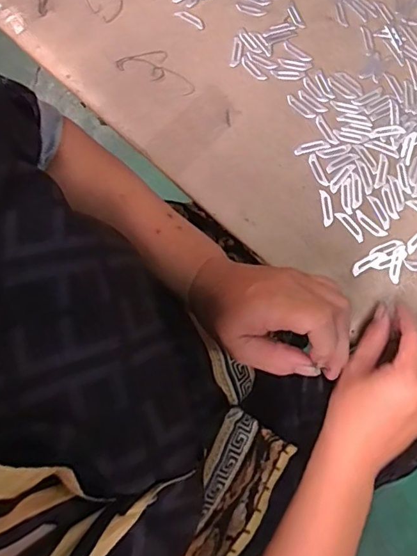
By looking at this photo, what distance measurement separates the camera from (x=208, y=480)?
423 millimetres

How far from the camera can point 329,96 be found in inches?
17.36

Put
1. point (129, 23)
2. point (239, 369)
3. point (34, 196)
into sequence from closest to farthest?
point (34, 196), point (239, 369), point (129, 23)

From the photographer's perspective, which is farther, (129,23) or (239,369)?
(129,23)

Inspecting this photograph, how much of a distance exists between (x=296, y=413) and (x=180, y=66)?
39.1 cm

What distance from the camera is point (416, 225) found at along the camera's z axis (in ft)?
1.380

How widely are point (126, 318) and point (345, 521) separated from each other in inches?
8.00

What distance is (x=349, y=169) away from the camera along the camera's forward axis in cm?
43.3

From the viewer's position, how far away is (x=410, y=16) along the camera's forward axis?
42.0 cm

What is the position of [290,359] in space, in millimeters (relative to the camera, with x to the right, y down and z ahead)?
(60, 51, 347)

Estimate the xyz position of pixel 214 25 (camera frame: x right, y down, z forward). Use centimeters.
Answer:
(0.3, -27.0, 46.9)

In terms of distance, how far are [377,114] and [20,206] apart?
32.6cm

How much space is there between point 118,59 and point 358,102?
25.8cm

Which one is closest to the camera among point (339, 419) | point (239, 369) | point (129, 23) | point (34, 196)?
point (34, 196)

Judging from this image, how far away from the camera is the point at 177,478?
299 mm

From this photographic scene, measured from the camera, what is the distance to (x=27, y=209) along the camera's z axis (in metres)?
0.278

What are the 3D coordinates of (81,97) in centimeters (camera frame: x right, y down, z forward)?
(-13.1, -19.2, 50.4)

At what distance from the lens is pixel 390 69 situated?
16.73 inches

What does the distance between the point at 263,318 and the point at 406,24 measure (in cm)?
34.2

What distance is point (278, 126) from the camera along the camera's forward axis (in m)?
0.451

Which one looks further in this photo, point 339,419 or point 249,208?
point 249,208

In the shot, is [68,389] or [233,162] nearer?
[68,389]

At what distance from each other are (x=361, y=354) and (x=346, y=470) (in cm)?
7.5
